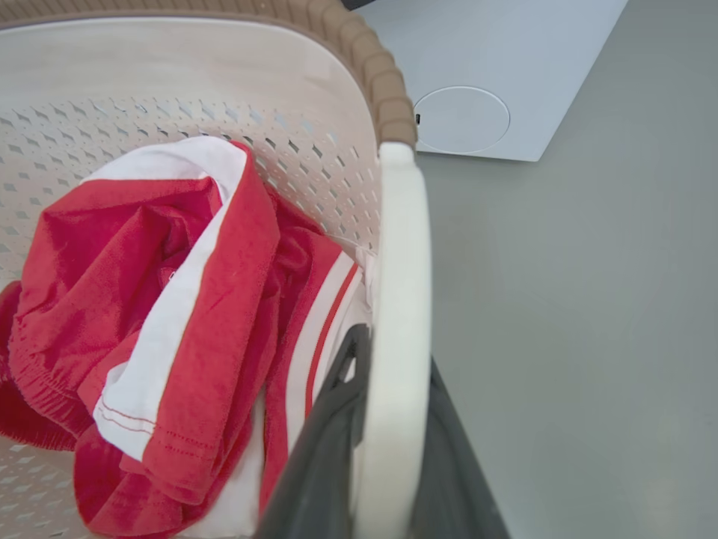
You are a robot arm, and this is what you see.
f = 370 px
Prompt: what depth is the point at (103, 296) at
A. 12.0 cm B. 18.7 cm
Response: B

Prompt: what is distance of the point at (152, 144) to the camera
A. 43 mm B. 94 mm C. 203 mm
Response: C

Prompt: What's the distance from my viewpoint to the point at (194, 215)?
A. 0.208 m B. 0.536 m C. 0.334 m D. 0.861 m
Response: A

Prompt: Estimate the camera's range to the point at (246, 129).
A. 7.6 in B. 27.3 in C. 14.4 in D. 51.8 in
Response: A

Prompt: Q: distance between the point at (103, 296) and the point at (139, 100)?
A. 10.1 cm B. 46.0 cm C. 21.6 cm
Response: A

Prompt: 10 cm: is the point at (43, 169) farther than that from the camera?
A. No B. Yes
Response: B

